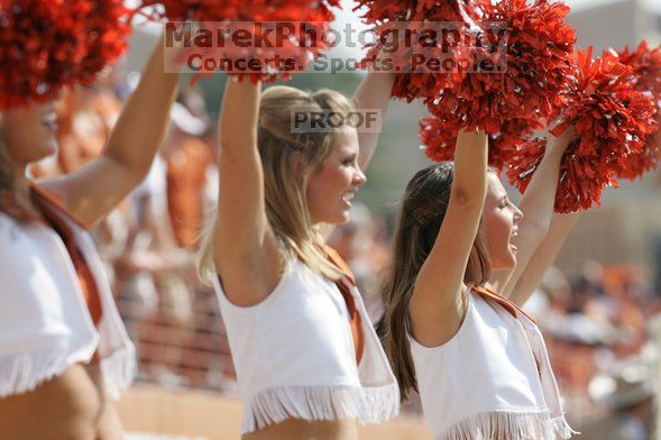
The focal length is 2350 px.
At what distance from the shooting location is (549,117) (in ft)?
19.3

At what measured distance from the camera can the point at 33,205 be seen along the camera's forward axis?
4638 mm

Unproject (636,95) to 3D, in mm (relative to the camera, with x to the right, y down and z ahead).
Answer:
(768, -311, 5896)

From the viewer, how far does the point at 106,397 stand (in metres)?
4.64

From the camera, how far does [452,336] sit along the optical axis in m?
5.59

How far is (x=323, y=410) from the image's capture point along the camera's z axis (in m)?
5.14

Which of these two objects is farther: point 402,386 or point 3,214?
point 402,386

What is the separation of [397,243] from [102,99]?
28.6 ft

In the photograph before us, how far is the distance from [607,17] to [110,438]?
35.0m

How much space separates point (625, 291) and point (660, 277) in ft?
54.6

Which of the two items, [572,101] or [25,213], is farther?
[572,101]

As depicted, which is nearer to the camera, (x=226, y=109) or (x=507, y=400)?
(x=226, y=109)

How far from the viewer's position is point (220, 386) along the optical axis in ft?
50.8

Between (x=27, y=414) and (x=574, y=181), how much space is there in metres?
2.11

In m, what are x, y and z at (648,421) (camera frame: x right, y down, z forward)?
(1.96, 1.24, 14.54)

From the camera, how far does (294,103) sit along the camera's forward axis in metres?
5.82

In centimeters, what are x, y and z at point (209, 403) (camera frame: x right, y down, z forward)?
(-74, 112, 1436)

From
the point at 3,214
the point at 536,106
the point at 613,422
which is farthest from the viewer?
the point at 613,422

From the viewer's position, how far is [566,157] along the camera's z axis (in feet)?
20.0

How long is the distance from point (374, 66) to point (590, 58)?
68 cm

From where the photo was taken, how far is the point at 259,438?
5189 millimetres

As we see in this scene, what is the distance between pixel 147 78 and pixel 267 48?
571mm

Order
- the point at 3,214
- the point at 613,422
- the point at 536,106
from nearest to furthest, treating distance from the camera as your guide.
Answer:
1. the point at 3,214
2. the point at 536,106
3. the point at 613,422
